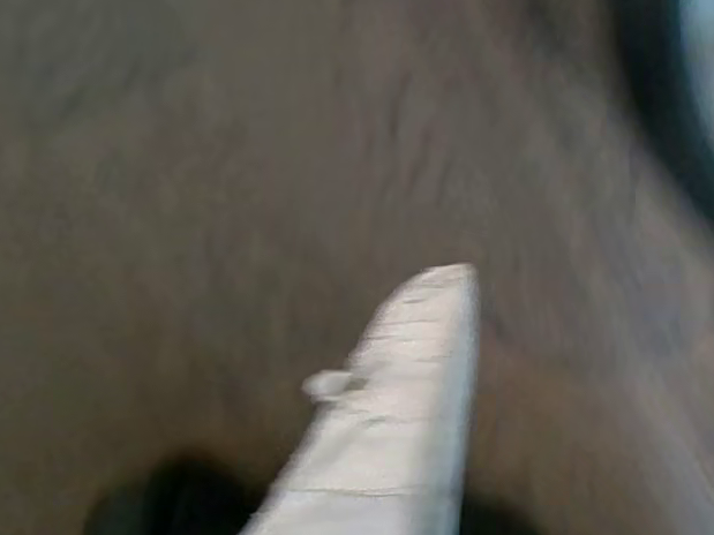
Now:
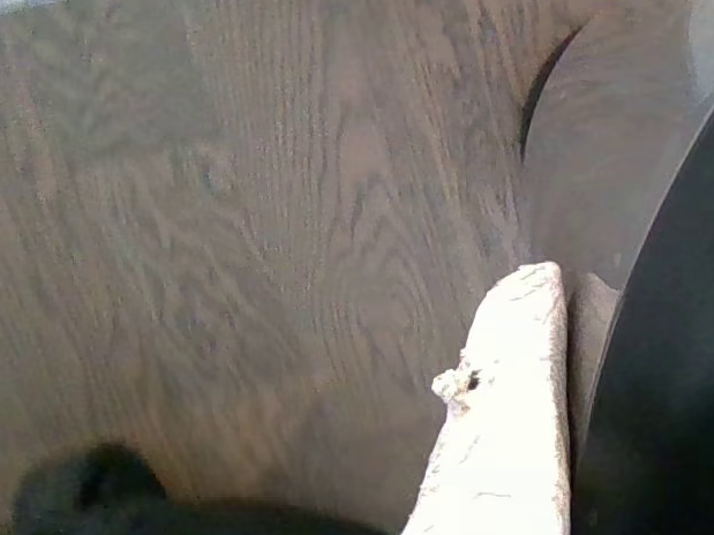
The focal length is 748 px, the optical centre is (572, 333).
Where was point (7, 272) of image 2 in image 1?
[8, 275]
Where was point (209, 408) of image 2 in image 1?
[277, 391]
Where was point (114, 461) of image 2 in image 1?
[188, 475]
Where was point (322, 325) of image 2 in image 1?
[383, 274]
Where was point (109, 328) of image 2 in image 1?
[140, 319]
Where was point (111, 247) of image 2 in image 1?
[113, 224]
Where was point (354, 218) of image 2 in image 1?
[393, 131]
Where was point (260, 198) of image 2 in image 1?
[271, 128]
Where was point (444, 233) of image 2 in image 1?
[511, 129]
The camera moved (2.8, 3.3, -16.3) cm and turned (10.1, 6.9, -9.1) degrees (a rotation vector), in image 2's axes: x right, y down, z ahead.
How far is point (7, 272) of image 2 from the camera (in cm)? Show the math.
Match in image 1: (8, 275)
Lens distortion: small
With the camera's turn undone = (8, 275) rotated by (-10.1, -6.9, 9.1) degrees = (-134, 303)
Disparity in x = -134 − 7 = -141 px
Pixels from centre = -134 − 572 = -706 px
Depth = (focal length × move right − pixels from centre × move ahead) / disparity = (748 × 2.8 − (-706) × (-16.3)) / (-141) = (2094.4 − 11507.8) / (-141) = -9413.4 / (-141) = 66.8 cm
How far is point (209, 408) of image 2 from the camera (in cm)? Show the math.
Match in image 1: (277, 391)
Lens distortion: small
With the camera's turn undone = (277, 391) rotated by (-10.1, -6.9, 9.1) degrees = (141, 474)
Disparity in x = 141 − 209 = -68 px
Pixels from centre = 141 − 572 = -431 px
Depth = (focal length × move right − pixels from centre × move ahead) / disparity = (748 × 2.8 − (-431) × (-16.3)) / (-68) = (2094.4 − 7025.3) / (-68) = -4930.9 / (-68) = 72.5 cm
